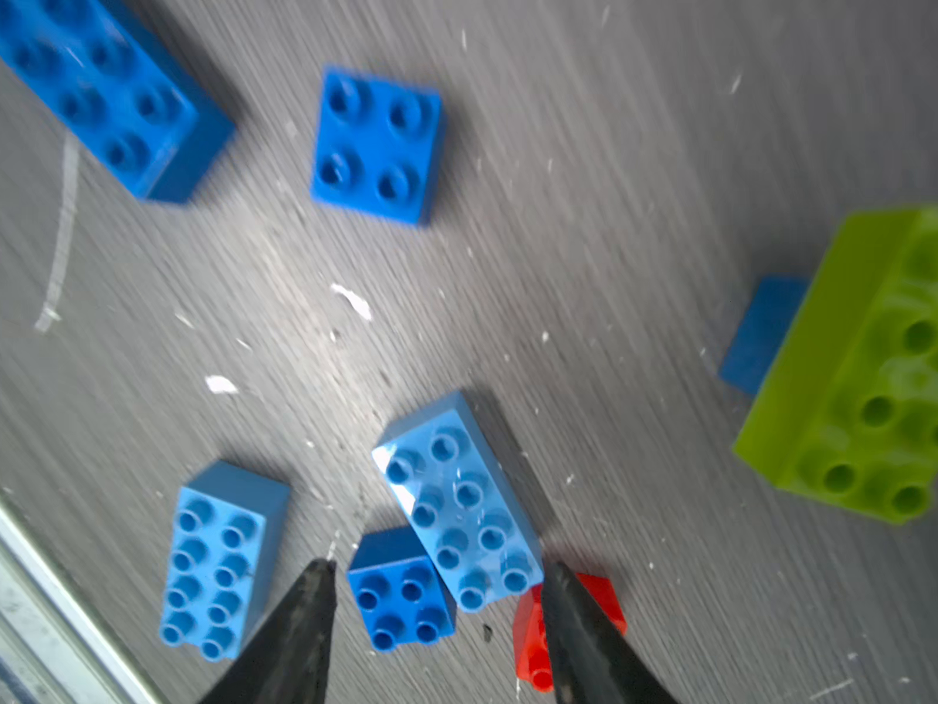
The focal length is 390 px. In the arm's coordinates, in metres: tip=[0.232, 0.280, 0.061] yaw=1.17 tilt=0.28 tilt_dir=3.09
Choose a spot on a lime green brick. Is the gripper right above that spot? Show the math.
Lime green brick: pixel (914, 318)
Where the gripper would land: (468, 509)
Gap right in the picture ≈ 0.092 m
Gap up in the picture ≈ 0.060 m
Picture right, in the arm's axes = (cos(yaw), sin(yaw)) = (cos(1.17), sin(1.17)) = (0.390, 0.921)
Picture up, in the arm's axes = (-sin(yaw), cos(yaw)) = (-0.921, 0.390)
Move = gap right * picture right + gap up * picture up = 0.092 * (0.390, 0.921) + 0.060 * (-0.921, 0.390) = (-0.019, 0.108) m
Goal = tip + move = (0.232, 0.280) + (-0.019, 0.108) = (0.213, 0.388) m
Distance to move = sqrt((-0.019)^2 + 0.108^2) = 0.110 m
Lined up (within 0.02 m)? 0.110 >= 0.02, so no
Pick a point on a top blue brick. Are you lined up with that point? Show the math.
Top blue brick: pixel (383, 123)
Where the gripper would land: (468, 509)
Gap right in the picture ≈ -0.024 m
Gap up in the picture ≈ 0.102 m
Picture right, in the arm's axes = (cos(yaw), sin(yaw)) = (cos(1.17), sin(1.17)) = (0.390, 0.921)
Picture up, in the arm's axes = (-sin(yaw), cos(yaw)) = (-0.921, 0.390)
Move = gap right * picture right + gap up * picture up = -0.024 * (0.390, 0.921) + 0.102 * (-0.921, 0.390) = (-0.103, 0.018) m
Goal = tip + move = (0.232, 0.280) + (-0.103, 0.018) = (0.129, 0.298) m
Distance to move = sqrt((-0.103)^2 + 0.018^2) = 0.105 m
Lined up (within 0.02 m)? 0.105 >= 0.02, so no
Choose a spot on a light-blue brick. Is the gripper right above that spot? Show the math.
Light-blue brick: pixel (230, 514)
Where the gripper would land: (468, 509)
Gap right in the picture ≈ -0.083 m
Gap up in the picture ≈ -0.010 m
Picture right, in the arm's axes = (cos(yaw), sin(yaw)) = (cos(1.17), sin(1.17)) = (0.390, 0.921)
Picture up, in the arm's axes = (-sin(yaw), cos(yaw)) = (-0.921, 0.390)
Move = gap right * picture right + gap up * picture up = -0.083 * (0.390, 0.921) + (-0.010) * (-0.921, 0.390) = (-0.023, -0.080) m
Goal = tip + move = (0.232, 0.280) + (-0.023, -0.080) = (0.209, 0.200) m
Distance to move = sqrt((-0.023)^2 + (-0.080)^2) = 0.083 m
Lined up (within 0.02 m)? 0.083 >= 0.02, so no
